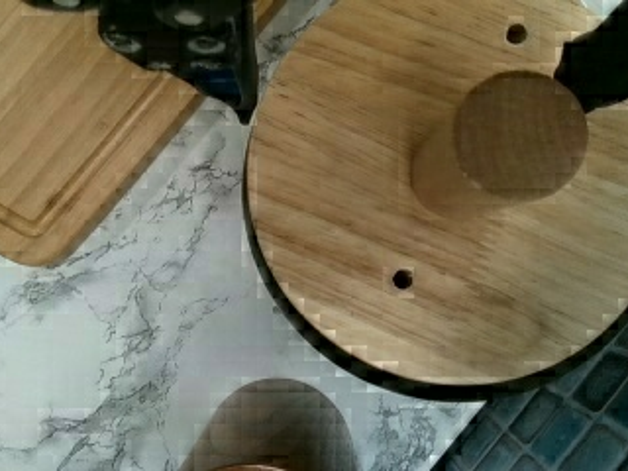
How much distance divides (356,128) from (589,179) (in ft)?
0.233

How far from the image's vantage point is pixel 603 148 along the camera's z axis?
18.5 cm

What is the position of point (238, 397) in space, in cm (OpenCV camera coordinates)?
(-4.3, 9.1, 34.0)

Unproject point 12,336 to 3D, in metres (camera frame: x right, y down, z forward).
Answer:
(-0.181, 0.061, 0.358)

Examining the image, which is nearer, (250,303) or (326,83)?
(326,83)

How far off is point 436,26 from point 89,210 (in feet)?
0.767

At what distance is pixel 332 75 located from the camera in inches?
7.26

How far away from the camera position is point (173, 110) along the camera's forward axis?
1.129 ft

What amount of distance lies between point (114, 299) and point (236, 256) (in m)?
0.077

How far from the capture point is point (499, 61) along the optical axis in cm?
18.4

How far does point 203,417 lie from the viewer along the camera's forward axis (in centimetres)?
35.7

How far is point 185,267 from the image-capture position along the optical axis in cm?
36.0

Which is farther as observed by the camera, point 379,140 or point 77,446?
point 77,446

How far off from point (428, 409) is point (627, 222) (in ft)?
0.666

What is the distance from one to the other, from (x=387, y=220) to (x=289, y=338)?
18.9cm

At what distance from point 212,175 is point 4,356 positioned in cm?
16.5

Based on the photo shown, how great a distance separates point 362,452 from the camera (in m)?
0.355

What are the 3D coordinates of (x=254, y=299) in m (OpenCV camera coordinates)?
(-0.036, 0.038, 0.359)

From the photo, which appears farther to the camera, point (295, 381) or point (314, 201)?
point (295, 381)

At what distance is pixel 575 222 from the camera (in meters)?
0.184

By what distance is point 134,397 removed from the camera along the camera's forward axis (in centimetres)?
35.7
